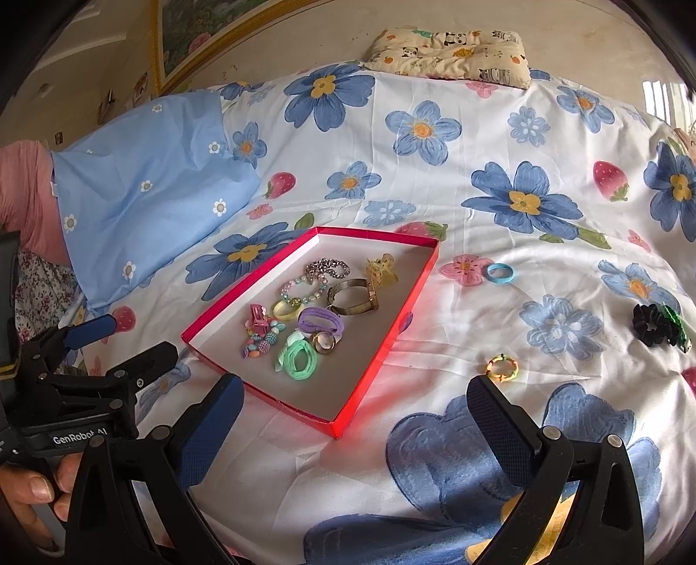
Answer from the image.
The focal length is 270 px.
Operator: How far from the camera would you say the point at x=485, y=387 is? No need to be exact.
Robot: 9 centimeters
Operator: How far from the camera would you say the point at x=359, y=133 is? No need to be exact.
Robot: 59 centimeters
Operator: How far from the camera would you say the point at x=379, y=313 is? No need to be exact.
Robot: 29 centimeters
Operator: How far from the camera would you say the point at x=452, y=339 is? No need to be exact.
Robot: 24 centimeters
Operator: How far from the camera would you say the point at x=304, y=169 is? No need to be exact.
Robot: 70 centimeters
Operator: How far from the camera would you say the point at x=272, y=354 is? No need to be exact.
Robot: 26 centimeters
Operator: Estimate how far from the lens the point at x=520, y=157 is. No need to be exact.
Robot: 48 centimeters
